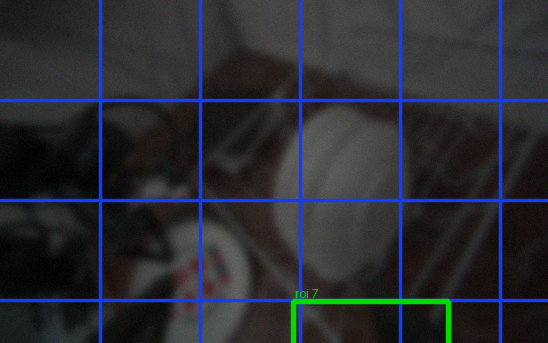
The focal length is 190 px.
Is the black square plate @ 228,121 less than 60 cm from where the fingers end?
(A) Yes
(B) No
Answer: A
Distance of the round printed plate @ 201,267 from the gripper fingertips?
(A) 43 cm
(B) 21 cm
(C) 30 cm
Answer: C
